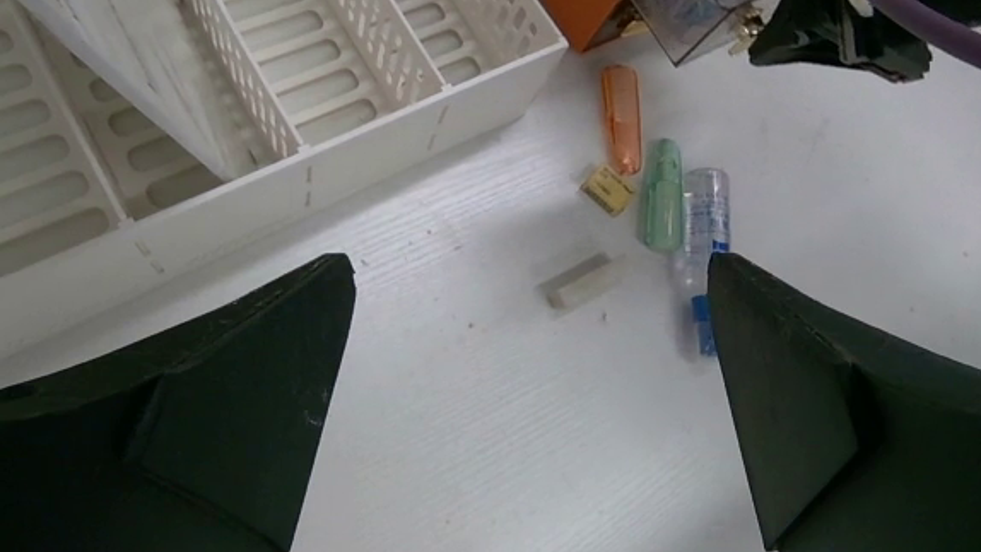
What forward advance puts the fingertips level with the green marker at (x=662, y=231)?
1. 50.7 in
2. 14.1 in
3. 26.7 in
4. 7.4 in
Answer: 4
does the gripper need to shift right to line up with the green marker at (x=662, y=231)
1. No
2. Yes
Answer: 2
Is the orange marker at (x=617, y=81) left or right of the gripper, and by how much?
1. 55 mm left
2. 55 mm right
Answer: 2
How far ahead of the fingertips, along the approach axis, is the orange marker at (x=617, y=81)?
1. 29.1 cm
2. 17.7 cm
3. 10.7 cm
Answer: 1
